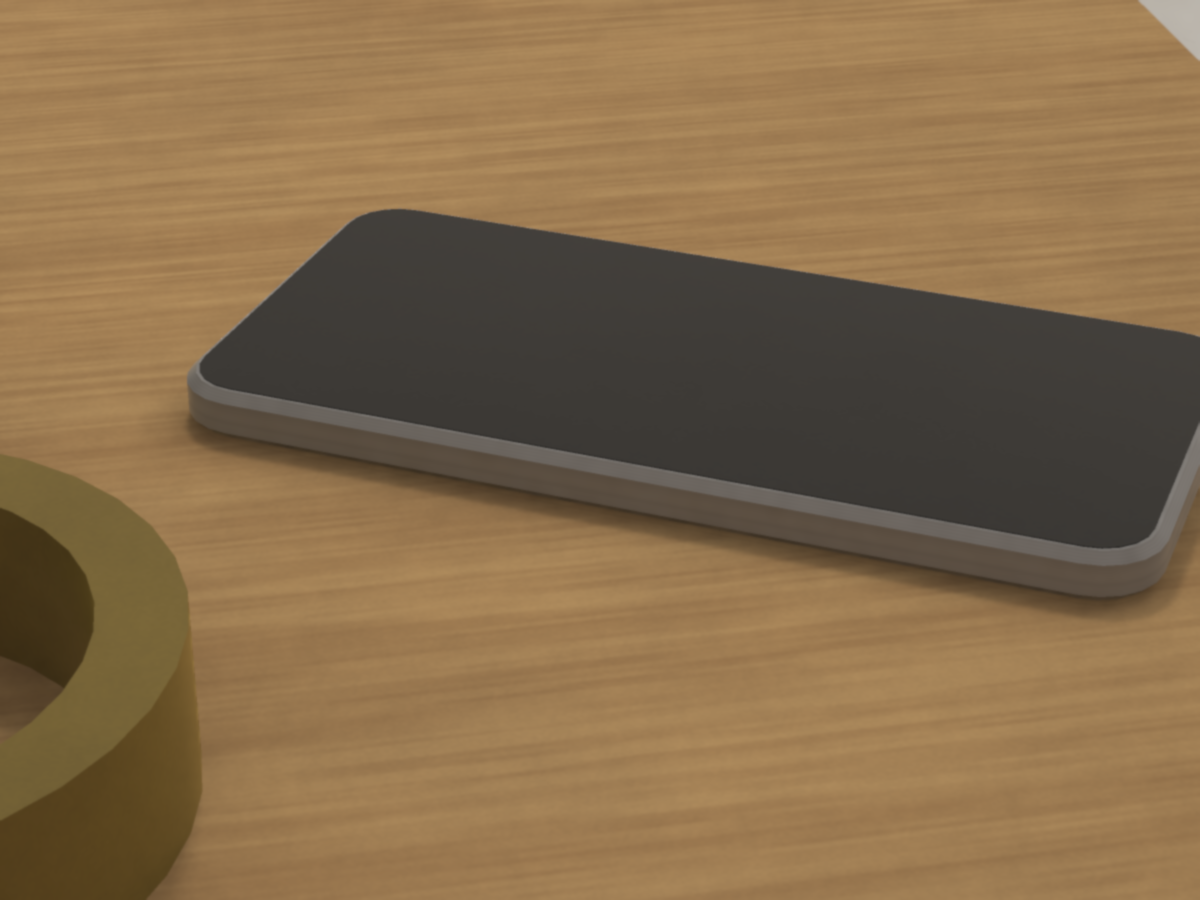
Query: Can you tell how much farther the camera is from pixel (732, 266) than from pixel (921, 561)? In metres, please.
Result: About 0.07 m.
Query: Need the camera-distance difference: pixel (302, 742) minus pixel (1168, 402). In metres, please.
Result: About -0.06 m.
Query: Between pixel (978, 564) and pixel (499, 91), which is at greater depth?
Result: Pixel (499, 91).
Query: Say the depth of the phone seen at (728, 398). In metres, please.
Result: About 0.43 m.
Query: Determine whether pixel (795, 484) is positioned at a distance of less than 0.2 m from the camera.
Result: Nope.
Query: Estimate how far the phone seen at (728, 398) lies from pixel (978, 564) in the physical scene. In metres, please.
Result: About 0.05 m.
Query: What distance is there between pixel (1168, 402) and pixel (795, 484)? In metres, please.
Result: About 0.06 m.
